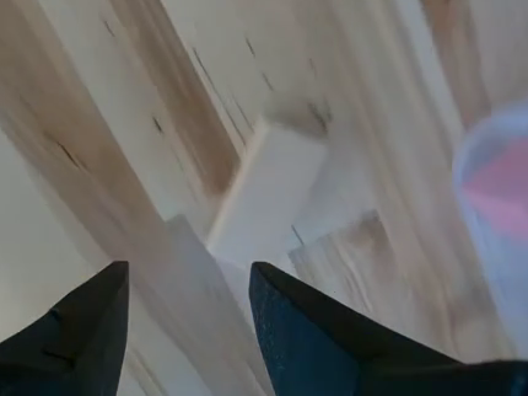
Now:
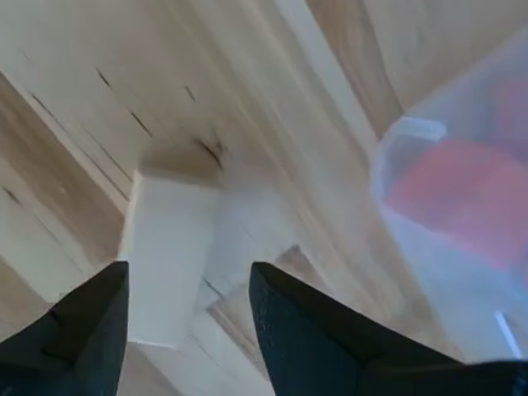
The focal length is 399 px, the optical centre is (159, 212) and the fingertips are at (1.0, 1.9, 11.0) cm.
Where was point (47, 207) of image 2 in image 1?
[181, 138]
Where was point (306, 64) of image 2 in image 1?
[412, 57]
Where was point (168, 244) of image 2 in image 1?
[272, 186]
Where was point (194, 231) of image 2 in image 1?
[295, 179]
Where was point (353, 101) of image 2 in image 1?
[447, 93]
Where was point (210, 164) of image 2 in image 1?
[318, 127]
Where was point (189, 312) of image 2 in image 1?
[275, 252]
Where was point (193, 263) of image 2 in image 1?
[288, 210]
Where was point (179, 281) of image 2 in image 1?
[275, 219]
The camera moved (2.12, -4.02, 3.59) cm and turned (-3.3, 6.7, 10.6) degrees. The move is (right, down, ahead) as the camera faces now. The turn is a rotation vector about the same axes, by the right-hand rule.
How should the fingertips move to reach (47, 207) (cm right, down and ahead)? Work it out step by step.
Same point in image 1: (181, 138)
Lens distortion: small
Without the rotation = (181, 138) rotated by (3.3, -6.7, -10.6) degrees = (118, 115)
Parallax in y = 115 − 207 = -92 px
Pixels from centre = 115 − 212 = -97 px
Depth = (focal length × move down − pixels from centre × move ahead) ÷ parallax = (399 × (-4.02) − (-97) × 3.59) ÷ (-92) = (-1603.98 − (-348.23)) ÷ (-92) = -1255.75 ÷ (-92) = 13.6 cm
Right of the camera = (x − centre x) × depth ÷ focal length = (47 − 159) × 13.6 ÷ 399 = -3.8 cm
Down from the camera = (y − centre y) × depth ÷ focal length = (207 − 212) × 13.6 ÷ 399 = -0.2 cm
Offset = (right, down, depth) − fingertips = (-3.8, -0.2, 13.6) − (1.0, 1.9, 11.0) = (-4.8, -2.1, 2.6) cm
Between the fingers? no
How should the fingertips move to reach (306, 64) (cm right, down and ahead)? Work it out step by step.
Same point in image 1: (412, 57)
Lens distortion: small
Without the rotation = (412, 57) rotated by (3.3, -6.7, -10.6) degrees = (324, 2)
Parallax in y = 2 − 64 = -62 px
Pixels from centre = 2 − 212 = -210 px
Depth = (focal length × move down − pixels from centre × move ahead) ÷ parallax = (399 × (-4.02) − (-210) × 3.59) ÷ (-62) = (-1603.98 − (-753.9)) ÷ (-62) = -850.08 ÷ (-62) = 13.7 cm
Right of the camera = (x − centre x) × depth ÷ focal length = (306 − 159) × 13.7 ÷ 399 = 5.0 cm
Down from the camera = (y − centre y) × depth ÷ focal length = (64 − 212) × 13.7 ÷ 399 = -5.1 cm
Offset = (right, down, depth) − fingertips = (5.0, -5.1, 13.7) − (1.0, 1.9, 11.0) = (4.0, -7.0, 2.7) cm
Between the fingers? no
